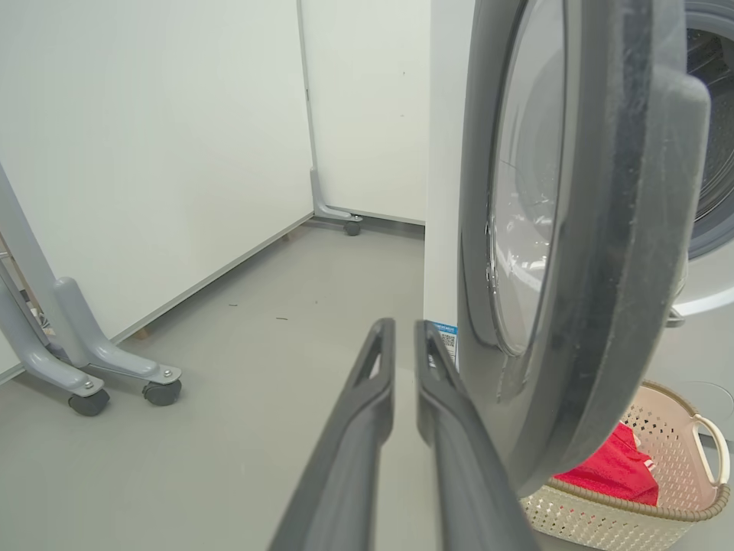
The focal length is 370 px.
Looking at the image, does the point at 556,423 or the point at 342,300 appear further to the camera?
the point at 342,300

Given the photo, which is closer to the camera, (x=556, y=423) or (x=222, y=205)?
(x=556, y=423)

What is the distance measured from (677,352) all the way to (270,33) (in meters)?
1.221

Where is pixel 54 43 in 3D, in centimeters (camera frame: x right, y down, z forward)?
(-50.3, -37.5, 65.0)

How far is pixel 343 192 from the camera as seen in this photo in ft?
4.577

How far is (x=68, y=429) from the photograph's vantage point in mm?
678

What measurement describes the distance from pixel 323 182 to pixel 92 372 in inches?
35.46

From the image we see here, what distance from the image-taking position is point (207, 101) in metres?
0.941

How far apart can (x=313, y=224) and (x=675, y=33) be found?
4.823 feet

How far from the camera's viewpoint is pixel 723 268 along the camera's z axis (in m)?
0.438

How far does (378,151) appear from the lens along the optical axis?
1265 millimetres

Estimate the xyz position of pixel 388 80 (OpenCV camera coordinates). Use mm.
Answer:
(68, -584, 1147)

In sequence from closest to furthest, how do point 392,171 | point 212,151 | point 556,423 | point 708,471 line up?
point 556,423
point 708,471
point 212,151
point 392,171

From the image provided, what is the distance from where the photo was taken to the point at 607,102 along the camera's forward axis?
94mm

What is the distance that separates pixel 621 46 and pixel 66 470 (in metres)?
0.823

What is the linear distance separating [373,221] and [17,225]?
1.032 metres

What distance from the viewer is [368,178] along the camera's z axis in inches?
52.19

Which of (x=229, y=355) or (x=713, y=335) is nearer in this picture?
(x=713, y=335)

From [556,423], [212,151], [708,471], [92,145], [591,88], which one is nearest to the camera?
[591,88]

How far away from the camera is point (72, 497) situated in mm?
558

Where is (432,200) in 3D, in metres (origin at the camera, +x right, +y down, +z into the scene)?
(0.104, -0.118, 0.590)

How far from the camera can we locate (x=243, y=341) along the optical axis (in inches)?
34.64

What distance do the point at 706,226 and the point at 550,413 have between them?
50.2cm
